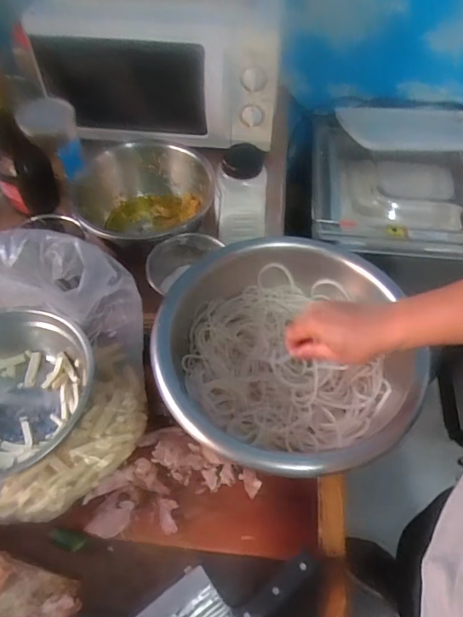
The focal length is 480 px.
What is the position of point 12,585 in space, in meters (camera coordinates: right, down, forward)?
(-0.228, 0.288, 0.497)

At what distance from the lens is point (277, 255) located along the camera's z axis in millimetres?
709

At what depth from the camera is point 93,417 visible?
23.88 inches

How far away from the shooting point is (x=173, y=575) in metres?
0.57

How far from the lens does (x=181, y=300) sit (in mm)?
696

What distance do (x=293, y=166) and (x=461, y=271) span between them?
0.80 m

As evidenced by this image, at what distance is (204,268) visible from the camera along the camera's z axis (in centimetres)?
70.1

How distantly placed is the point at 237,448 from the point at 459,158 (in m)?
0.99

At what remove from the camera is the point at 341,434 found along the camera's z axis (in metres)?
0.61

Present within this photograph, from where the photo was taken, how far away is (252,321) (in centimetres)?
72.3

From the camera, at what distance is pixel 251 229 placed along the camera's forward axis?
2.748ft

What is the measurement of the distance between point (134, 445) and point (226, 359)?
0.568 ft

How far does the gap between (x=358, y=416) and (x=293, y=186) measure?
1.29 meters

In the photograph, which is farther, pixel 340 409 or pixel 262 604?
pixel 340 409

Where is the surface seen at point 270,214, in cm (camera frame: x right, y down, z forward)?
(10.5, -25.4, 129.2)

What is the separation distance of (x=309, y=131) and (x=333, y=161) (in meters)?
0.23

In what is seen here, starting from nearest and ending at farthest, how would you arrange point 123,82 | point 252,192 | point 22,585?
point 22,585 < point 252,192 < point 123,82

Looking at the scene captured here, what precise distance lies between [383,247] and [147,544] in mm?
767

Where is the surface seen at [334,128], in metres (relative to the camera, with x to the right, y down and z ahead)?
(0.287, -0.500, 1.328)

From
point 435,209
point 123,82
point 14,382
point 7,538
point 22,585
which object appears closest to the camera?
point 22,585

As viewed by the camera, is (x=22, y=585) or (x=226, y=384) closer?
(x=22, y=585)

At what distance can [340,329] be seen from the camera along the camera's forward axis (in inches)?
21.12

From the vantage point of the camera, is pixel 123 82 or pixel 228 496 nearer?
pixel 228 496
